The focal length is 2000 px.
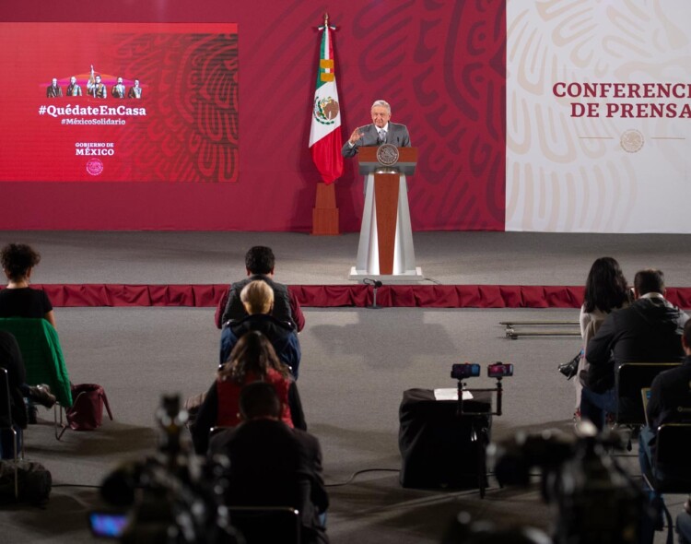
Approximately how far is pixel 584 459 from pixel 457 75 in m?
22.4

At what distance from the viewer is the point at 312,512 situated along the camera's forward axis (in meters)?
5.87

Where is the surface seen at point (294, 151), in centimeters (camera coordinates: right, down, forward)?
(-64, -151, 2510)

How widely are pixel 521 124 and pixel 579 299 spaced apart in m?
8.73

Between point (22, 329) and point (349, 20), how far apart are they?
15.9 meters

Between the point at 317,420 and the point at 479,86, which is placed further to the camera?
the point at 479,86

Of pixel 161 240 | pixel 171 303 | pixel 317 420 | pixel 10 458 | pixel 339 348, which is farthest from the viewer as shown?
pixel 161 240

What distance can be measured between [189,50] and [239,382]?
17719 millimetres

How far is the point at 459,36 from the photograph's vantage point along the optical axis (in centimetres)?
2463

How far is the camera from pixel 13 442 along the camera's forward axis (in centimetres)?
846

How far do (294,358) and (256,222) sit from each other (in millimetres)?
16001

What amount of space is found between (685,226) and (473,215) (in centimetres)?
264

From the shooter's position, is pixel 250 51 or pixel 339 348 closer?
pixel 339 348

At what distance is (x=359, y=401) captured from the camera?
1116cm

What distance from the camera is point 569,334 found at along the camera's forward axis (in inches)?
566

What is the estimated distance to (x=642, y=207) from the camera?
24851 millimetres

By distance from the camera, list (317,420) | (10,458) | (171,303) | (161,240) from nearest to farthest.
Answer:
1. (10,458)
2. (317,420)
3. (171,303)
4. (161,240)

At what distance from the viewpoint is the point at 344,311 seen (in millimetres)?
16178

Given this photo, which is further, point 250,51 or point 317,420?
point 250,51

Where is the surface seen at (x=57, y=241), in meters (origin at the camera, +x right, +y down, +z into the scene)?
(-3.31, -0.36, 23.01)

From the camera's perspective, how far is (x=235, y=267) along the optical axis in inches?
745

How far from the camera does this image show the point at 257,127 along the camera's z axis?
24939mm

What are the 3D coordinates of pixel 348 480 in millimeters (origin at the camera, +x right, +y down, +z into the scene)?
(14, 910, 8717)
